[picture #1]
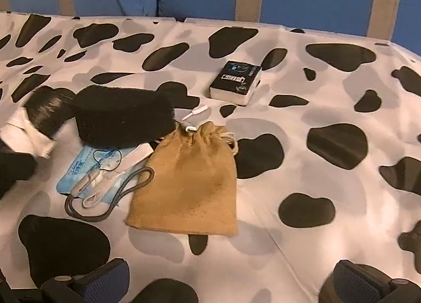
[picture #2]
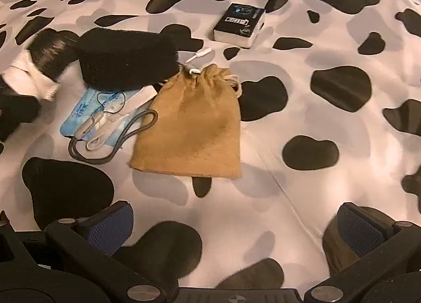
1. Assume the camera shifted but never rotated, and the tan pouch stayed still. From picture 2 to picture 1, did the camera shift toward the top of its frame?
yes
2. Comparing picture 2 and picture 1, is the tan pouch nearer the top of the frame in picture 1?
no
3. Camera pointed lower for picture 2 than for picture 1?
yes
